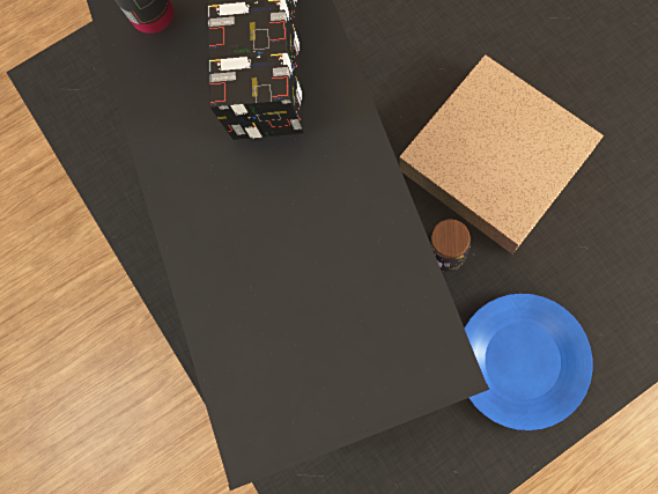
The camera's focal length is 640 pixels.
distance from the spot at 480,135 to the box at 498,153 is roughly 42 mm
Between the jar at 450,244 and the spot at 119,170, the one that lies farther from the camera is the spot at 119,170.
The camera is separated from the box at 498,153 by 999 mm.
